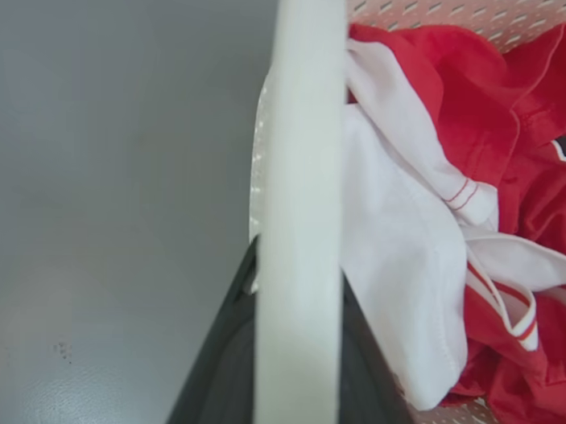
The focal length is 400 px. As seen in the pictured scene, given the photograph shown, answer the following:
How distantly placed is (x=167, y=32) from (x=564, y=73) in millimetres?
206

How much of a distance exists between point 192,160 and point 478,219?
0.510ft

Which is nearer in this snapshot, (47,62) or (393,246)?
(393,246)

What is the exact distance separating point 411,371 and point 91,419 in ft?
0.610

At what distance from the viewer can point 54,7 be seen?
217mm

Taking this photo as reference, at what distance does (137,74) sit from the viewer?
22.6 centimetres

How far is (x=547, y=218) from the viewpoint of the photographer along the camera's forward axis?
18.9cm

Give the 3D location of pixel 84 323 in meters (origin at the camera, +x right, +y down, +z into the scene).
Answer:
(-0.112, 0.063, 0.217)

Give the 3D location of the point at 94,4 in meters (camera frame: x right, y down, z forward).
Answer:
(-0.107, -0.118, 0.221)

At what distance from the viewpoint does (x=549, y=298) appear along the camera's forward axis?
153 mm

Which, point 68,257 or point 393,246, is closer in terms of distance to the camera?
point 393,246

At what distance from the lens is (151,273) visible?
0.739 ft

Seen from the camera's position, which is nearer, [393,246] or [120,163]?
[393,246]

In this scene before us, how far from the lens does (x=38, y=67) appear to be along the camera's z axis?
215 millimetres

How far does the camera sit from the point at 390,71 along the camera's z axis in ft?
0.462

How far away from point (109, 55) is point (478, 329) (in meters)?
0.231

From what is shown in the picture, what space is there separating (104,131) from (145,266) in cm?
8.1

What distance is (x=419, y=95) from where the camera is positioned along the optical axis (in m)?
0.147

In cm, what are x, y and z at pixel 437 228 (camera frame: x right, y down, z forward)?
(5.5, 0.6, 14.1)

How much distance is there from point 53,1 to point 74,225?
0.127 m

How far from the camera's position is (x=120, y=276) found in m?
0.222
